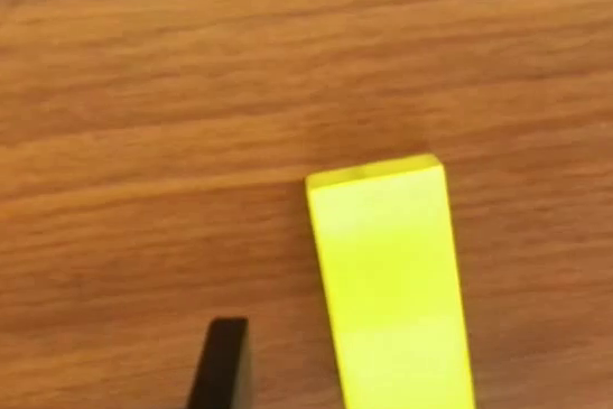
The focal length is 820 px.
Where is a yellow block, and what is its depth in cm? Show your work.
Position in the image: (380, 220)
Endpoints: (329, 308), (458, 286)
Span in the image = √((458 − 329)² + (308 − 286)²) = 131 px
Real span ≈ 2.7 cm
Distance = focal length × real span ÷ span in the image = 820 × 2.7 ÷ 131 = 16.9 cm
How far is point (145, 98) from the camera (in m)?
0.18
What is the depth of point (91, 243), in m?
0.19
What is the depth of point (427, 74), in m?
0.18
